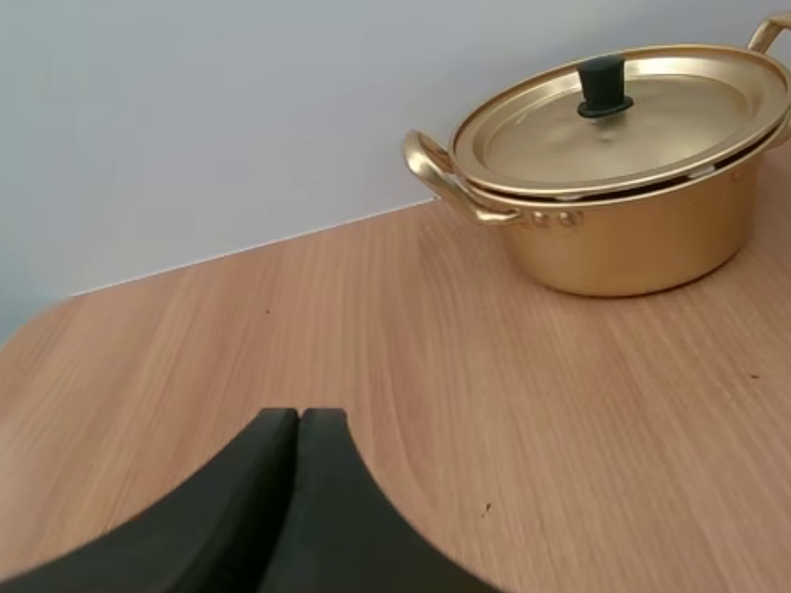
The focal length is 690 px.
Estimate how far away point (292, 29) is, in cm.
44.1
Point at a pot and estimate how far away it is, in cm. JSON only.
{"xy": [630, 208], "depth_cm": 30.1}
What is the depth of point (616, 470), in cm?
26.1
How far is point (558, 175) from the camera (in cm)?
32.2
